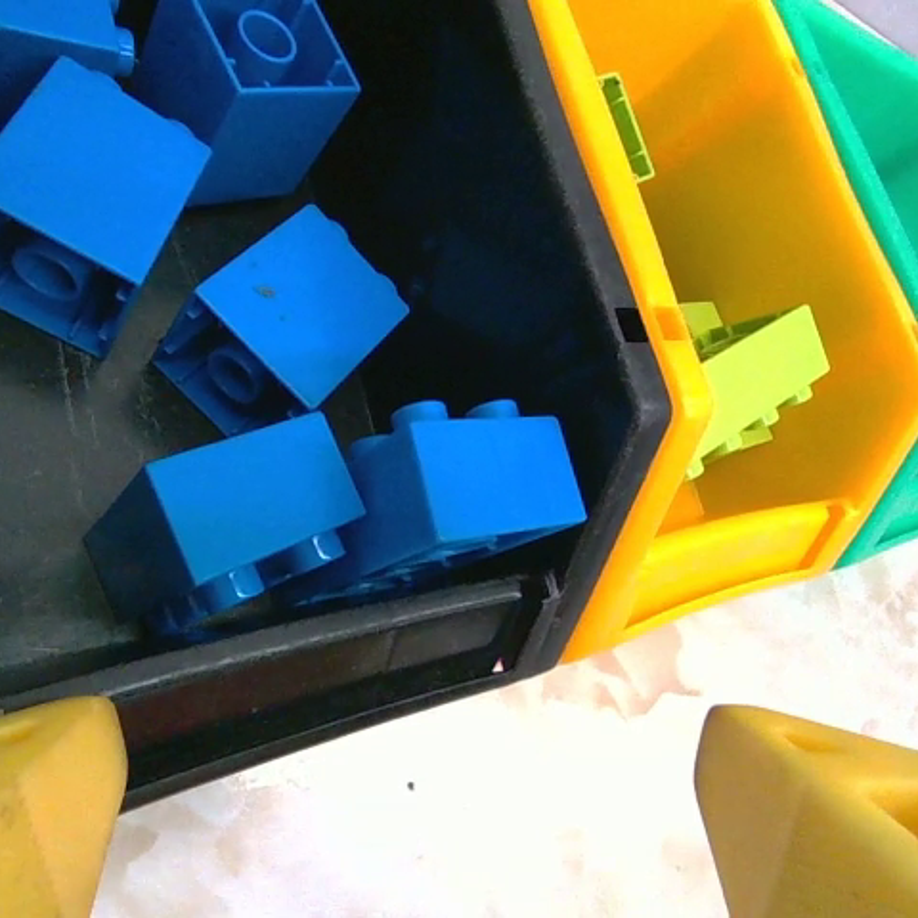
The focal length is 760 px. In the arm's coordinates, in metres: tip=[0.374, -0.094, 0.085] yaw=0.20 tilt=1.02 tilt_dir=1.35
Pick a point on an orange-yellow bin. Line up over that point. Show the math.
Orange-yellow bin: pixel (746, 220)
Where the gripper would land: (278, 756)
Gap right in the image ≈ 0.129 m
Gap up in the image ≈ 0.158 m
Image right, in the arm's axes = (cos(yaw), sin(yaw)) = (cos(0.20), sin(0.20)) = (0.980, 0.199)
Image up, in the arm's axes = (-sin(yaw), cos(yaw)) = (-0.199, 0.980)
Move = gap right · image right + gap up · image up = 0.129 · (0.980, 0.199) + 0.158 · (-0.199, 0.980) = (0.095, 0.181) m
Target = tip + move = (0.374, -0.094) + (0.095, 0.181) = (0.469, 0.087) m
Length of the move = √(0.095² + 0.181²) = 0.204 m
Lined up before moving (within 0.02 m)? 0.204 ≥ 0.02, so no
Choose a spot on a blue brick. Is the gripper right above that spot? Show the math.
Blue brick: pixel (75, 196)
Where the gripper would land: (278, 756)
Gap right in the image ≈ -0.050 m
Gap up in the image ≈ 0.089 m
Image right, in the arm's axes = (cos(yaw), sin(yaw)) = (cos(0.20), sin(0.20)) = (0.980, 0.199)
Image up, in the arm's axes = (-sin(yaw), cos(yaw)) = (-0.199, 0.980)
Move = gap right · image right + gap up · image up = -0.050 · (0.980, 0.199) + 0.089 · (-0.199, 0.980) = (-0.067, 0.077) m
Target = tip + move = (0.374, -0.094) + (-0.067, 0.077) = (0.307, -0.017) m
Length of the move = √((-0.067)² + 0.077²) = 0.102 m
Lined up (within 0.02 m)? 0.102 ≥ 0.02, so no
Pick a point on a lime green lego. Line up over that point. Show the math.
Lime green lego: pixel (764, 364)
Where the gripper would land: (278, 756)
Gap right in the image ≈ 0.107 m
Gap up in the image ≈ 0.094 m
Image right, in the arm's axes = (cos(yaw), sin(yaw)) = (cos(0.20), sin(0.20)) = (0.980, 0.199)
Image up, in the arm's axes = (-sin(yaw), cos(yaw)) = (-0.199, 0.980)
Move = gap right · image right + gap up · image up = 0.107 · (0.980, 0.199) + 0.094 · (-0.199, 0.980) = (0.086, 0.113) m
Target = tip + move = (0.374, -0.094) + (0.086, 0.113) = (0.460, 0.019) m
Length of the move = √(0.086² + 0.113²) = 0.142 m
Lined up before moving (within 0.02 m)? 0.142 ≥ 0.02, so no
